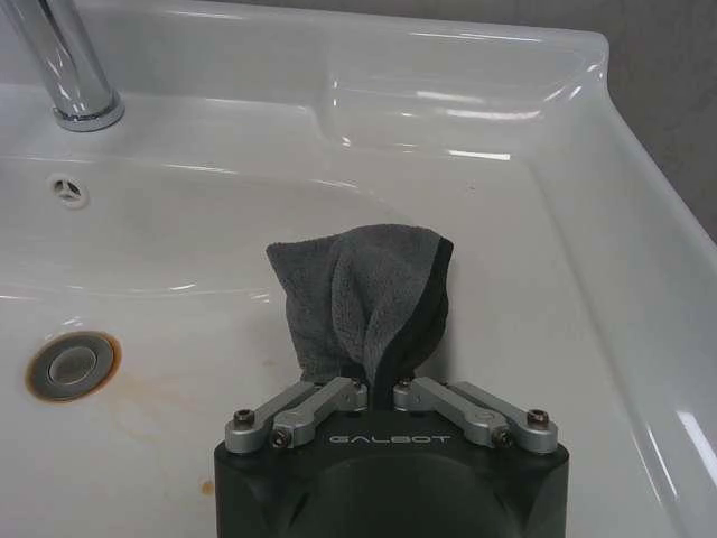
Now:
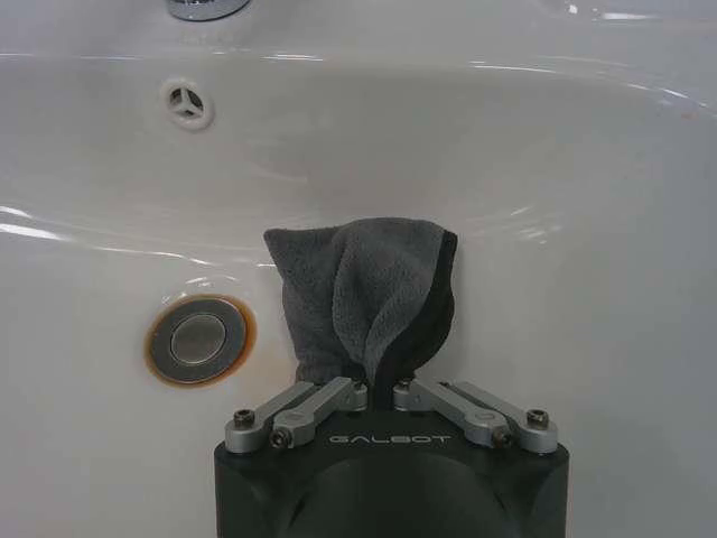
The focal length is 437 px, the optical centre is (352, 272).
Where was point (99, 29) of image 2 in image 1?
[0, 133]
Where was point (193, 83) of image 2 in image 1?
[73, 177]
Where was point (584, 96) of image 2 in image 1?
[334, 197]
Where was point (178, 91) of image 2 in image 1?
[60, 182]
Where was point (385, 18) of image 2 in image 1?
[216, 137]
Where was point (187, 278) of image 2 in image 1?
[64, 320]
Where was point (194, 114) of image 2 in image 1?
[73, 198]
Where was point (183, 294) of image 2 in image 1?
[62, 332]
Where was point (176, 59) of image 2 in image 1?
[60, 160]
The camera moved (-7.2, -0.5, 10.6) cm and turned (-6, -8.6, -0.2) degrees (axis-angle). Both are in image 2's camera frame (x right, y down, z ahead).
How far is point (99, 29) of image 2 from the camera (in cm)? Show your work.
Match in image 1: (0, 133)
Lens distortion: small
Without the rotation = (0, 133) rotated by (6, 8.6, 0.2) degrees = (87, 97)
Disparity in y = 97 - 29 = 68 px
Pixels from centre = 97 - 272 = -175 px
Depth = (focal length * move down - pixels from centre * move ahead) / disparity = (437 * (-0.5) - (-175) * 10.6) / 68 = (-218.5 - (-1855)) / 68 = 1636.5 / 68 = 24.1 cm
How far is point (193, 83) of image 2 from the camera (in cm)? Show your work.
Match in image 1: (73, 177)
Lens distortion: small
Without the rotation = (73, 177) rotated by (6, 8.6, 0.2) degrees = (152, 137)
Disparity in y = 137 - 83 = 54 px
Pixels from centre = 137 - 272 = -135 px
Depth = (focal length * move down - pixels from centre * move ahead) / disparity = (437 * (-0.5) - (-135) * 10.6) / 54 = (-218.5 - (-1431)) / 54 = 1212.5 / 54 = 22.5 cm
